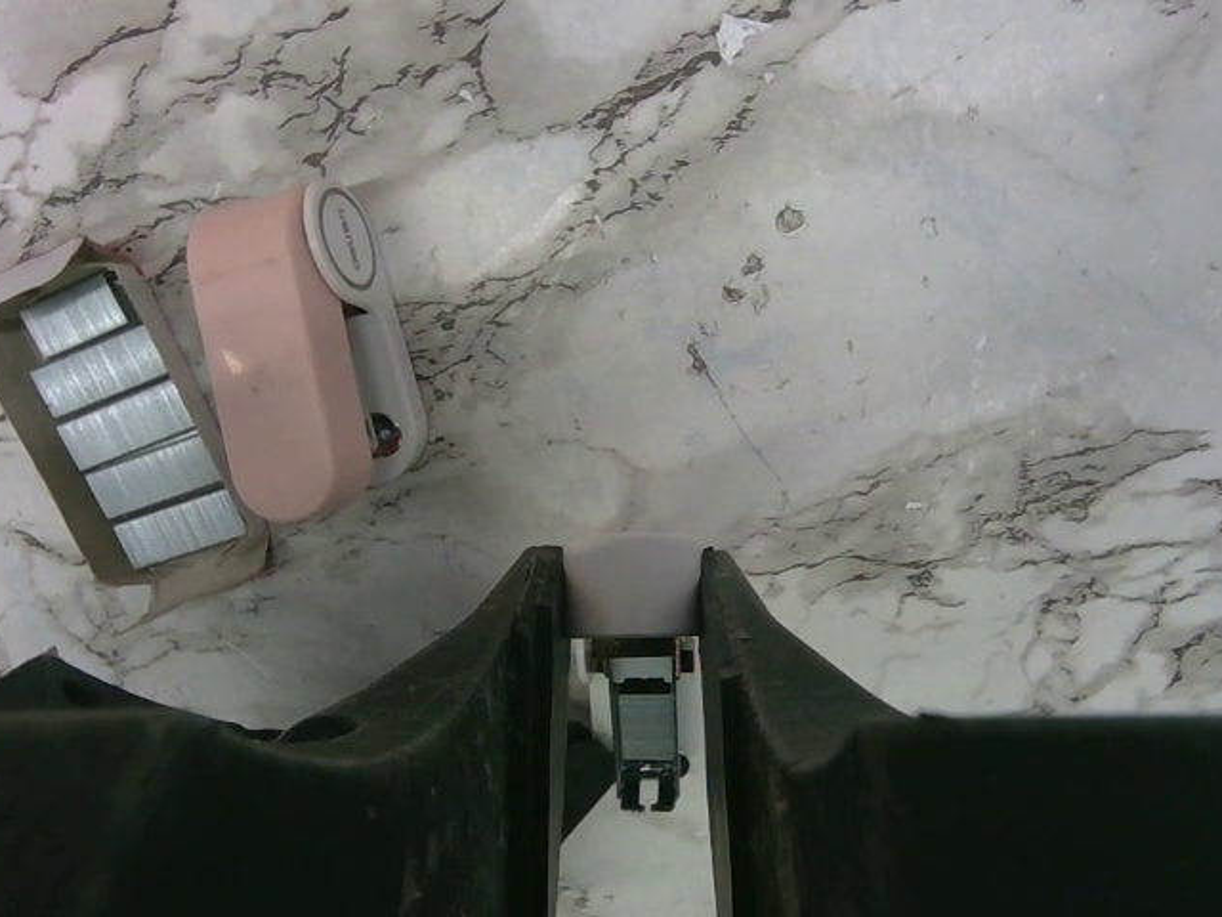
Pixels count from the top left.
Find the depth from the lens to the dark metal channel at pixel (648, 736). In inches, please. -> 7.3 inches
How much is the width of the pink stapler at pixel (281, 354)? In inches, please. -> 1.6 inches
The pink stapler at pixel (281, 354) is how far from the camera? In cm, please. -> 15.4 centimetres
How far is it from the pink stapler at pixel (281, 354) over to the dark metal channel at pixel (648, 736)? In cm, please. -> 11.1 centimetres
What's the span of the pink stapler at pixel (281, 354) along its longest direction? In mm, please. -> 60 millimetres
